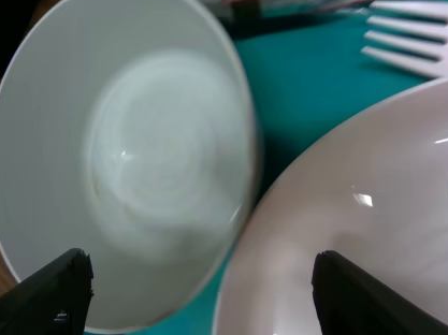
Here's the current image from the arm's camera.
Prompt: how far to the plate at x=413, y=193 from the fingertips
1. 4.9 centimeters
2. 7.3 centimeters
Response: 2.

